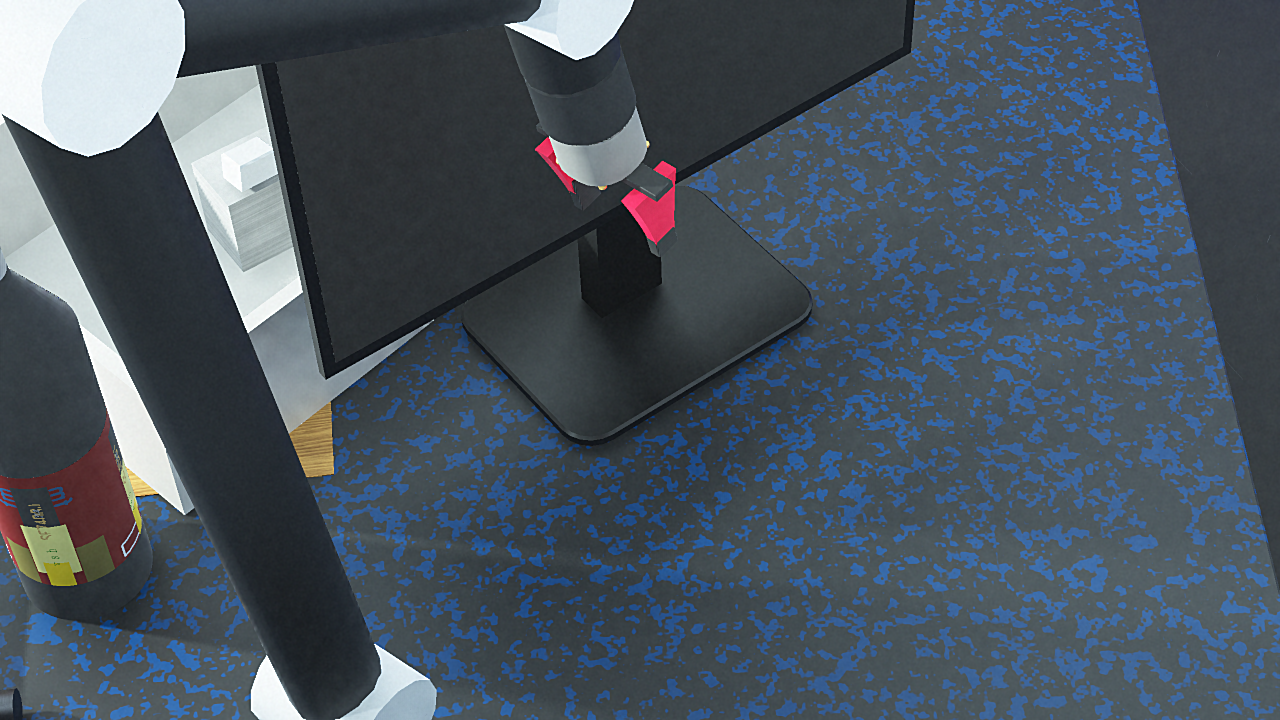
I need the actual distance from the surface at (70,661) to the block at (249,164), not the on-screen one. 1.3 feet
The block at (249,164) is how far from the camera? 5.5 feet
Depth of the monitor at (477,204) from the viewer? 4.9 feet
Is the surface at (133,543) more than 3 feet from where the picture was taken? yes
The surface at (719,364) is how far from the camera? 5.4 feet
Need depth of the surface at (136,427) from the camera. 5.1 feet
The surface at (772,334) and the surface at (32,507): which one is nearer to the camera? the surface at (32,507)
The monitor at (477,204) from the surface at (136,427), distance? 0.9 feet
